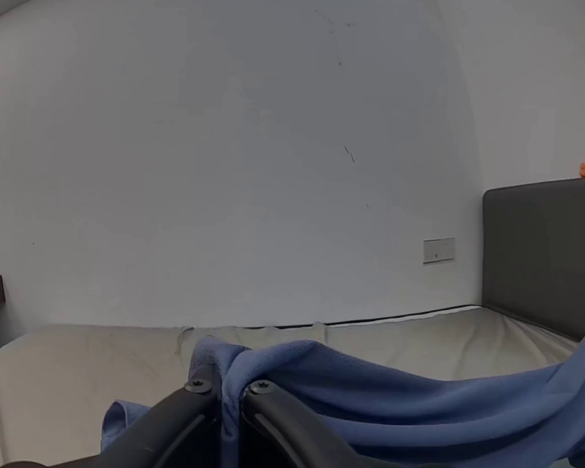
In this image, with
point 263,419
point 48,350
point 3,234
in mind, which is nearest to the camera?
point 263,419

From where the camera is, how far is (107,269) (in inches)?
38.49

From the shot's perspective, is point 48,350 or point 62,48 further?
point 62,48

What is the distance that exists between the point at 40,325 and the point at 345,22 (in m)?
1.951

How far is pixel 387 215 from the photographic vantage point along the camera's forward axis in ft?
3.681

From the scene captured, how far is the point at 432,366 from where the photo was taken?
27.83 inches

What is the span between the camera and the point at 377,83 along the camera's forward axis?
109.7 cm

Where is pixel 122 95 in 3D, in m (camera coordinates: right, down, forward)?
(-0.664, -0.579, 0.958)

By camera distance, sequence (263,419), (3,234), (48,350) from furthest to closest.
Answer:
1. (3,234)
2. (48,350)
3. (263,419)

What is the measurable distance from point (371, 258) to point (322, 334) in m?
0.352

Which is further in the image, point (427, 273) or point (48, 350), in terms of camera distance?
point (427, 273)

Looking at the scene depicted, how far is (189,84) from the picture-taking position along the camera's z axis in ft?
3.274

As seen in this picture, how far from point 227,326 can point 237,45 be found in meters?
1.124

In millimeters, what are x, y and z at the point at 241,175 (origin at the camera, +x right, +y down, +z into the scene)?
(-181, -214, 1040)

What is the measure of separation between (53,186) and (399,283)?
4.911 ft

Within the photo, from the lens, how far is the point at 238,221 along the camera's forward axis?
1045mm

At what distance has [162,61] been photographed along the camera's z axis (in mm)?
977

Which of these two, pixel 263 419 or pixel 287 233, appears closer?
pixel 263 419

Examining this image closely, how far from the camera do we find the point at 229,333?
0.989 meters

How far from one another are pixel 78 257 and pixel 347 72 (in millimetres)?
1338

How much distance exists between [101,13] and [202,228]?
3.909 feet

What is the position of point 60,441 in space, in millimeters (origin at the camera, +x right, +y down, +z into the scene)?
(-421, 413, 338)

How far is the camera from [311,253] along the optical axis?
3.565ft
